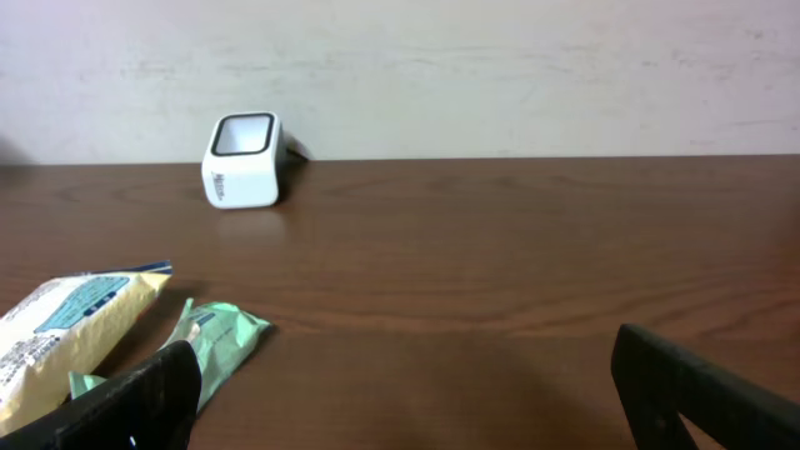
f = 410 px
jaw tips to the teal pouch near (220, 330) forward along the approach axis (millimeters): 157
the teal pouch near (220, 330) sideways distance from gripper (millimeters): left by 126
